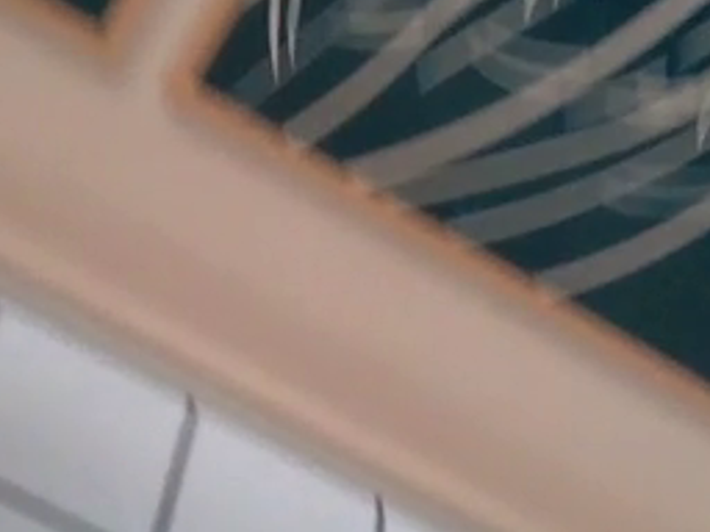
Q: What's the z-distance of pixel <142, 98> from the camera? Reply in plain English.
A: It's 463 mm away.
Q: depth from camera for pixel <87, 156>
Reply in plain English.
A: I'd estimate 478 mm.
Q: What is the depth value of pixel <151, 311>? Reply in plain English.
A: Approximately 517 mm.
